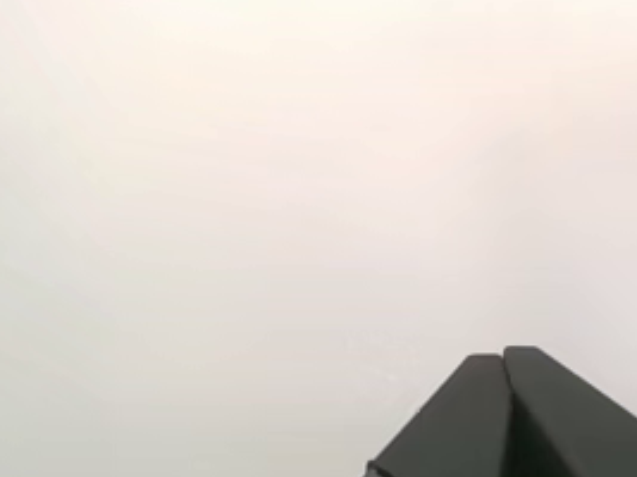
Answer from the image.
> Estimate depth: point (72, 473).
The camera is 0.978 metres from point (72, 473).
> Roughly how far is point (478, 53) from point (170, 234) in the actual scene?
About 0.335 metres.
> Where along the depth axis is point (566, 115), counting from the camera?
Its depth is about 0.862 metres.
